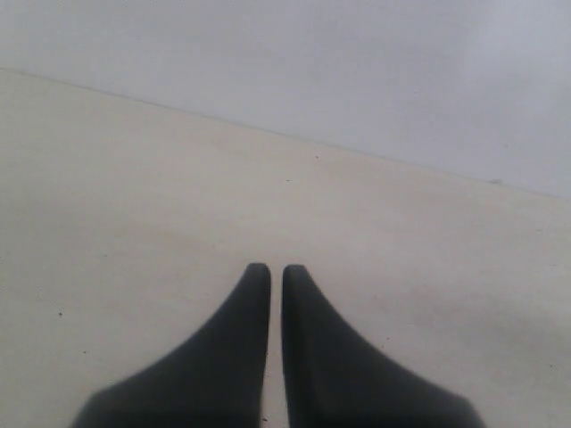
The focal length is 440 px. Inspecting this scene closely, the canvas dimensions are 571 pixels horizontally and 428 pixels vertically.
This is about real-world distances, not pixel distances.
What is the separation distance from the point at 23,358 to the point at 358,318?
252 millimetres

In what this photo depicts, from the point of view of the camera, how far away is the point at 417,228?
0.535 m

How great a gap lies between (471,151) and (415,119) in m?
0.105

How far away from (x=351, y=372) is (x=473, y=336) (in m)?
0.381

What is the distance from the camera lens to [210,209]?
1.551 ft

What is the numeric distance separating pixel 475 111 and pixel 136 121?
1.594ft

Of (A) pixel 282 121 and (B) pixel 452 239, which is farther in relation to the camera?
(A) pixel 282 121

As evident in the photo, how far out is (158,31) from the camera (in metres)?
0.612

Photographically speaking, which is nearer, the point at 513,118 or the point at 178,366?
the point at 178,366

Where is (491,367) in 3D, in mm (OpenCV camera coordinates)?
(173, 145, 370)

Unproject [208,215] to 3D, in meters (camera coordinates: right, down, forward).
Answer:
(-0.079, 0.022, 0.463)

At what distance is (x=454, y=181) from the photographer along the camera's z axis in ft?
2.229

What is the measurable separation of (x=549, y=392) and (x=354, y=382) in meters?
0.386

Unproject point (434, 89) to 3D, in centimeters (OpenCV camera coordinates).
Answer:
(21.7, -15.0, 63.3)

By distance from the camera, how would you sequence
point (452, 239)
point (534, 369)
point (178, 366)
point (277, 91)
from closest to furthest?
1. point (178, 366)
2. point (534, 369)
3. point (452, 239)
4. point (277, 91)

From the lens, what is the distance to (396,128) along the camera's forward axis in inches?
26.28

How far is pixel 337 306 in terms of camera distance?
39.1 cm

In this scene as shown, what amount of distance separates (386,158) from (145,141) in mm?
364

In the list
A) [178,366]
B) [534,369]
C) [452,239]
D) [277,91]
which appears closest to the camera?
[178,366]

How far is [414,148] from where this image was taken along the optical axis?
68.4 centimetres

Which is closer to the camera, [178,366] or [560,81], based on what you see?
[178,366]

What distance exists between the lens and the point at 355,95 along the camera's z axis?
64.4 centimetres

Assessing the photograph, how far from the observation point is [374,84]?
0.633m
